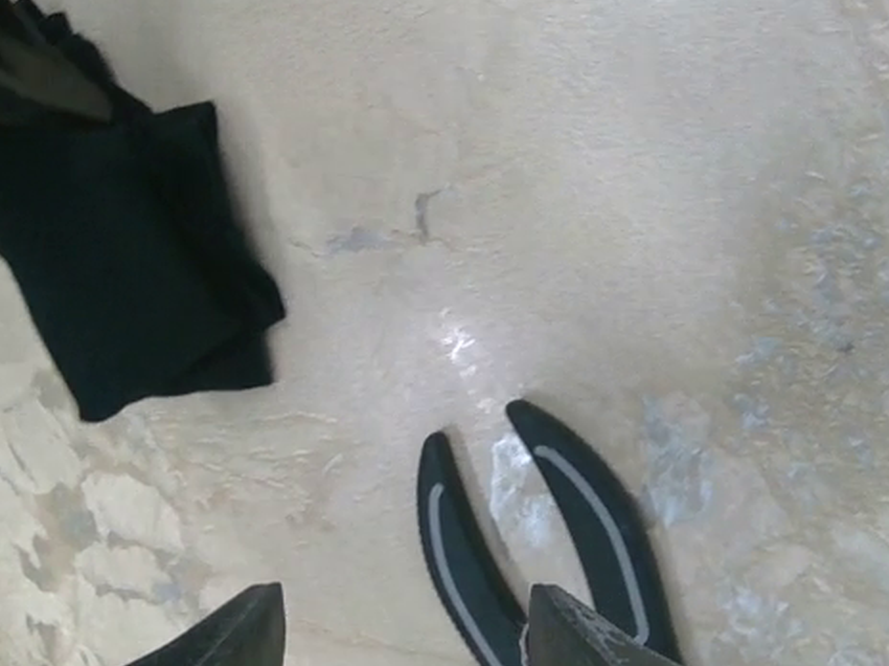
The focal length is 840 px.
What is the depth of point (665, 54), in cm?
18.4
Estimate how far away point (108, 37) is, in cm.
24.5
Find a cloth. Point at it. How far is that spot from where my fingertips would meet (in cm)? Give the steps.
Where the fingertips would meet: at (400, 598), depth ≈ 14.6 cm
Cloth: at (113, 228), depth ≈ 21.6 cm
Ahead = object depth − fingertip depth = 21.6 − 14.6 = 7.0 cm
Right of the fingertips ≈ -7.5 cm
Down from the fingertips ≈ -7.9 cm
Total distance = √(ahead² + right² + down²) = √(7.0² + (-7.5)² + (-7.9)²) = 12.9 cm
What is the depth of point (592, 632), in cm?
11.0
